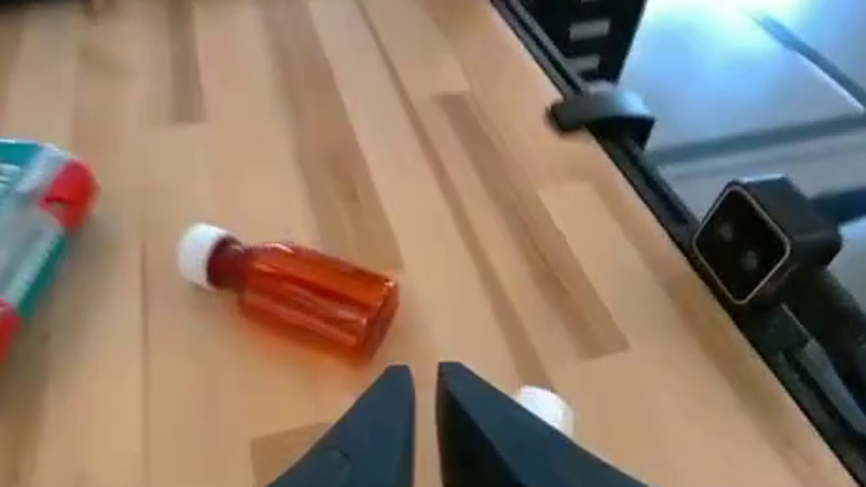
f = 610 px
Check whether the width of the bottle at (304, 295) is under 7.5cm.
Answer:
Yes
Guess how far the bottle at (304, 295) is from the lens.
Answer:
Roughly 27.8cm
